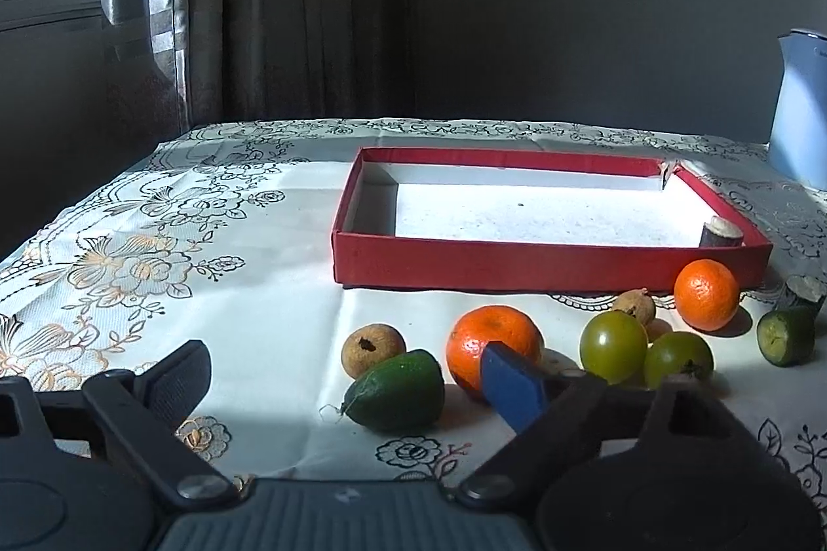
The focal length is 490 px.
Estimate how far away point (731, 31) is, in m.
1.034
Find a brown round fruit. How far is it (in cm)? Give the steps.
Position in the image: (372, 344)
Edge pixels: (341, 362), (398, 331)
Apparent span = sqrt((398 - 341)**2 + (362 - 331)**2) = 65 px
Physical span ~ 2.9 cm
Distance = focal length * physical span / apparent span = 490 * 2.9 / 65 = 21.9 cm
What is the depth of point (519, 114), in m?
1.351
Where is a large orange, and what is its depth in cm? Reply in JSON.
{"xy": [707, 293], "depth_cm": 21.8}
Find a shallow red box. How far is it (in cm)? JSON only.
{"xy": [423, 217], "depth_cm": 38.0}
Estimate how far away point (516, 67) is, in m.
1.308
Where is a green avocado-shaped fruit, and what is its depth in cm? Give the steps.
Position in the image: (398, 394)
Edge pixels: (343, 398), (444, 385)
Apparent span = sqrt((444 - 343)**2 + (398 - 385)**2) = 102 px
Physical span ~ 4.0 cm
Distance = focal length * physical span / apparent span = 490 * 4.0 / 102 = 19.2 cm
